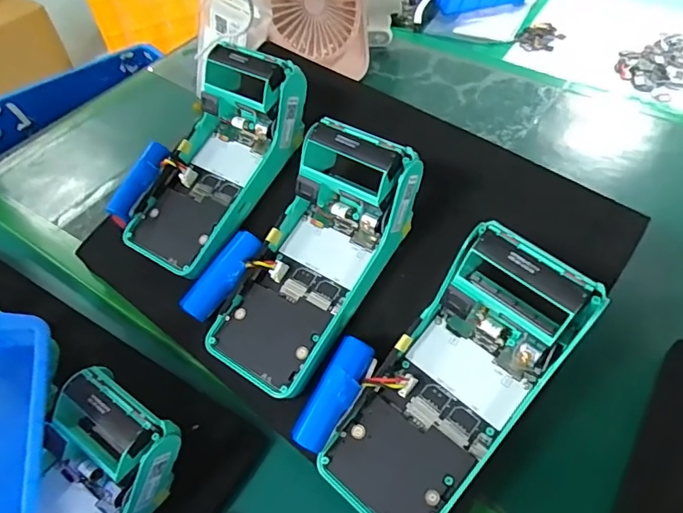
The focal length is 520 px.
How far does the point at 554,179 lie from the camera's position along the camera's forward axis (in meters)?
0.344

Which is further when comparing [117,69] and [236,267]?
[117,69]

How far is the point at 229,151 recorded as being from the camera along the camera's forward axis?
409 millimetres

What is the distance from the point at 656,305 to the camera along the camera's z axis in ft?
1.653

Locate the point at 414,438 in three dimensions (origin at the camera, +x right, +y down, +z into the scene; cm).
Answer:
(4.1, 10.3, 29.2)

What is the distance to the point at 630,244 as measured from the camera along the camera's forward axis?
0.327m

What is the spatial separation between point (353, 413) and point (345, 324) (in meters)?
0.056

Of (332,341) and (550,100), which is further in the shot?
(550,100)

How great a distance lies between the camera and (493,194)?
0.352 metres

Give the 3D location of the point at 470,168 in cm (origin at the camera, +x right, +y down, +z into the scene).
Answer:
(9.1, -6.2, 36.5)

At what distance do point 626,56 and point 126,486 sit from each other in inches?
26.58

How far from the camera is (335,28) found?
536 mm

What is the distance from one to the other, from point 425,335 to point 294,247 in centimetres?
11.0

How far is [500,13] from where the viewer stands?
70.7cm

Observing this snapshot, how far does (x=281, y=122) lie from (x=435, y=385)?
0.696 ft

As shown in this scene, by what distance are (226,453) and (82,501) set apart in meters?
0.088

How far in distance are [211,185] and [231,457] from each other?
0.196 m

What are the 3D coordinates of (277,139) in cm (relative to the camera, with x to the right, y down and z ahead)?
(-4.7, -8.6, 38.2)

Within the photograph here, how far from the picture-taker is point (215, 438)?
0.351 m

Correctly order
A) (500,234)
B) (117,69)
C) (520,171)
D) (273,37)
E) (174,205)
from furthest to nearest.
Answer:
1. (117,69)
2. (273,37)
3. (174,205)
4. (520,171)
5. (500,234)

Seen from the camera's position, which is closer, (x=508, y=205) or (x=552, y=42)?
(x=508, y=205)

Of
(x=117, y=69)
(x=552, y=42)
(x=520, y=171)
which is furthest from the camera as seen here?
(x=117, y=69)

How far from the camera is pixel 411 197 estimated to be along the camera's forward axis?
33.1 centimetres
